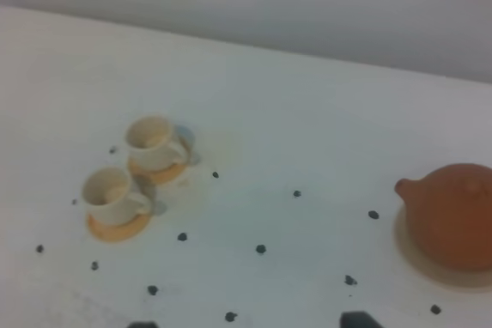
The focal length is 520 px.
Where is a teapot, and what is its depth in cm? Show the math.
Position in the image: (462, 215)
Endpoints: (447, 166), (447, 267)
Size in the image = 267 - 166 = 101 px
Physical size ≈ 8.1 cm
Distance = focal length · physical size / size in the image = 520 · 8.1 / 101 = 41.7 cm
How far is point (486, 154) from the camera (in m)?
0.499
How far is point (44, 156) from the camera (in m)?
0.635
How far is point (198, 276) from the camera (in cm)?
49.2
